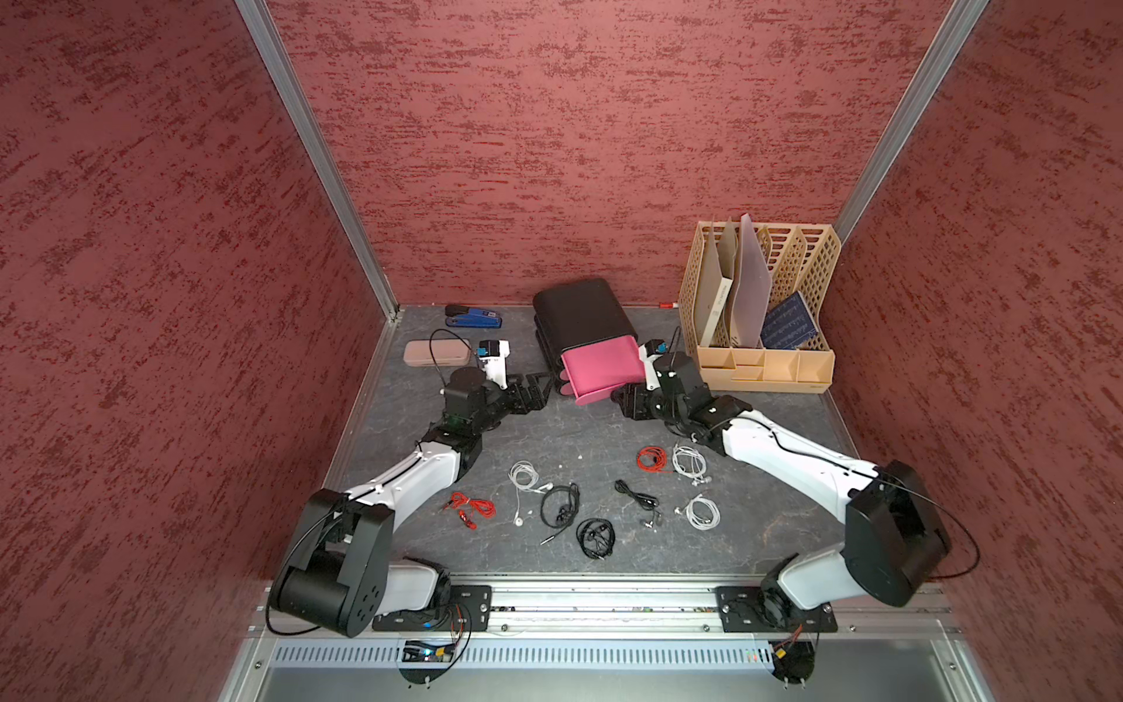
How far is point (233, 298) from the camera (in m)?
0.695
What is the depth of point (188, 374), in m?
0.616
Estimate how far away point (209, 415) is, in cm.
65.0
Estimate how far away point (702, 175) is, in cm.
95.3
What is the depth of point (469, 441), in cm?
66.7
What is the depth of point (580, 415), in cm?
101.2
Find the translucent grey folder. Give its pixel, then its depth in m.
(750, 299), 1.045 m
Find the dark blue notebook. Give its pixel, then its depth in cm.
(788, 323), 103.9 cm
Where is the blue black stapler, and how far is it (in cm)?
(464, 316), 117.5 cm
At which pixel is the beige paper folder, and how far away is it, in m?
(719, 270), 0.880 m
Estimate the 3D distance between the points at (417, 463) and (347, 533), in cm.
11.8
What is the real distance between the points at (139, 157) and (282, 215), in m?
0.269
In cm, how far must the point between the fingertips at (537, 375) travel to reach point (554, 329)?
14.9
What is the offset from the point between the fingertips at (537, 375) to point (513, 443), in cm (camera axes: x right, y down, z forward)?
-6.3, 16.2, 10.2
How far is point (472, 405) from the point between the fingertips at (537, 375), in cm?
20.5
